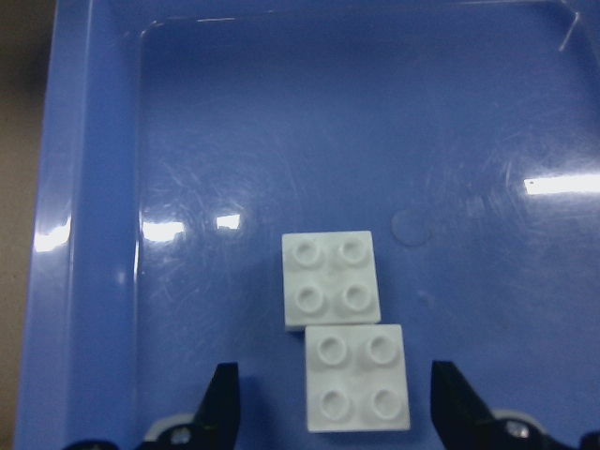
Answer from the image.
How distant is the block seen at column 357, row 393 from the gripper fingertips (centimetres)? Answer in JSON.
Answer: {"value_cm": 2.4}
